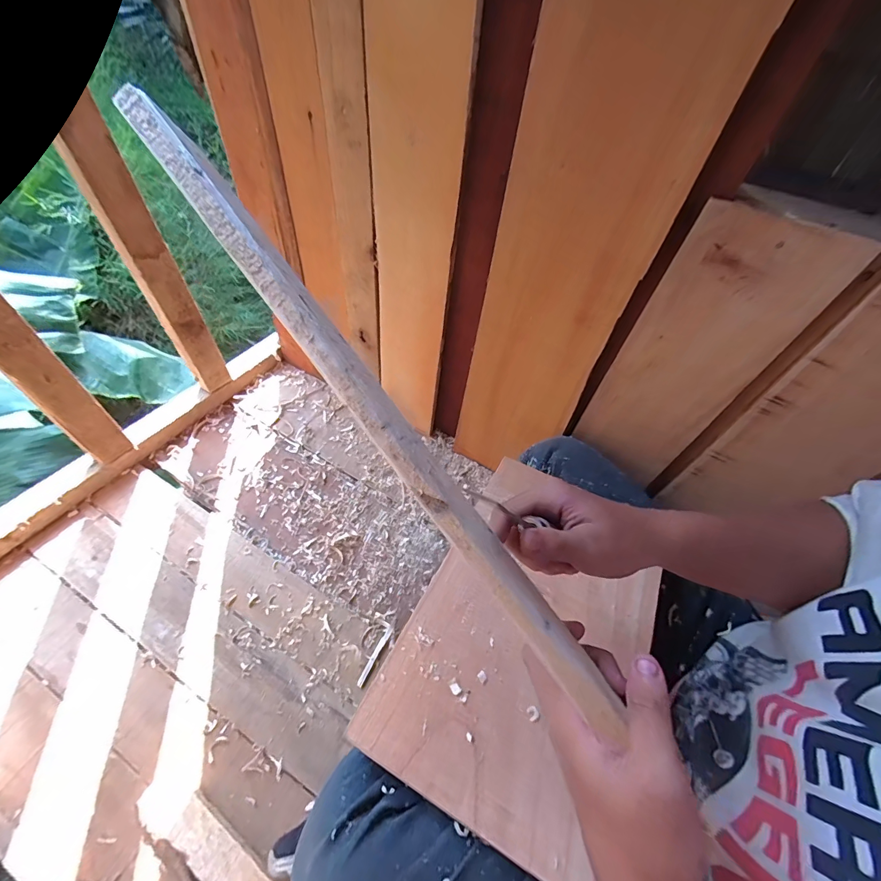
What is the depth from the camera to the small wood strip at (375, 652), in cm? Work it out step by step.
Edge pixels: (392, 625), (358, 688)
Actual size across the view ≈ 9.7 cm
Apparent size = sqrt((392 - 358)^2 + (688 - 625)^2) = 72 px
Focal length ≈ 390 px
Distance = focal length * actual size / apparent size = 390 * 9.7 / 72 = 52.5 cm
